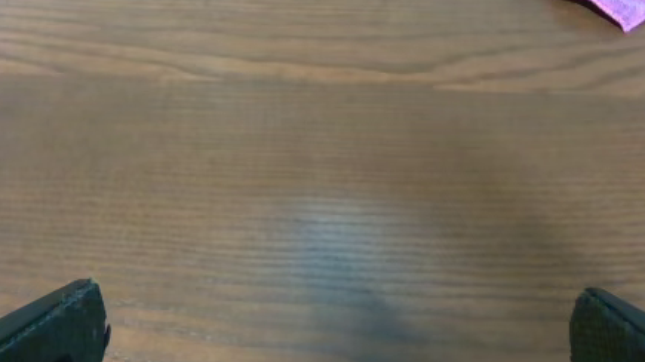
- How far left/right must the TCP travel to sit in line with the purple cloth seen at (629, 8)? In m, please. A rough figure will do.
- Right: 0.22 meters.
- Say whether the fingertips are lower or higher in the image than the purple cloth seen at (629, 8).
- Lower.
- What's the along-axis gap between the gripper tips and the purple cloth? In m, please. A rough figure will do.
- Approx. 0.30 meters.
